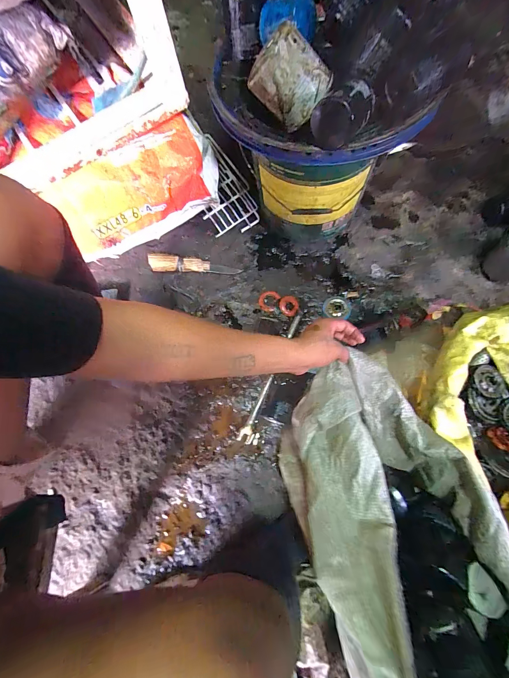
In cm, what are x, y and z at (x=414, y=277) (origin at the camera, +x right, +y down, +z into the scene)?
(39.7, -15.2, 75.7)

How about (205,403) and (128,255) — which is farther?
(128,255)

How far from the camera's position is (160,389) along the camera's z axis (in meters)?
0.720

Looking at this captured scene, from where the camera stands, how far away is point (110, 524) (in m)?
0.641

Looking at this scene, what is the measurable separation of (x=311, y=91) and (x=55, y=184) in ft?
1.539

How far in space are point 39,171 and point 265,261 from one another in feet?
1.627

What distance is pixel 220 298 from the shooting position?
2.547ft

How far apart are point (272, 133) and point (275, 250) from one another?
1.052 ft

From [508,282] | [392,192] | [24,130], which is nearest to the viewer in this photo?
[24,130]

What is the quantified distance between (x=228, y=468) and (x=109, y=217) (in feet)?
1.916

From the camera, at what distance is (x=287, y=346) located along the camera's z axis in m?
0.414

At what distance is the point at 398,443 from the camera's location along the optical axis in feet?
1.769

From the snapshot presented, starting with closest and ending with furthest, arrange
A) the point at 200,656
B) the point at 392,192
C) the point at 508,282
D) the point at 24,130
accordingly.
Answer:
the point at 200,656
the point at 24,130
the point at 508,282
the point at 392,192

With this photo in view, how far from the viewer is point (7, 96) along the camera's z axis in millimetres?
483

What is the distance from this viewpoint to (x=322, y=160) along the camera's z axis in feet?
1.587

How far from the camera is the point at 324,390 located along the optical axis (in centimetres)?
48.0

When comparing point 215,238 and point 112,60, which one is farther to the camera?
point 215,238

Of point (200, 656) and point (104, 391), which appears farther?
point (104, 391)

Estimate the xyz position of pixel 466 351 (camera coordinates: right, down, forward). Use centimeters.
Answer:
(34.2, 2.0, 49.2)

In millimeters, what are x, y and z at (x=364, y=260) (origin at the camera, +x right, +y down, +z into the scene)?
(284, -202, 783)

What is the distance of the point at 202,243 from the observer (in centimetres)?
82.5

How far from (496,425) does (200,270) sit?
71.6 cm

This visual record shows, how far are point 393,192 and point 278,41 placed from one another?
0.543 meters
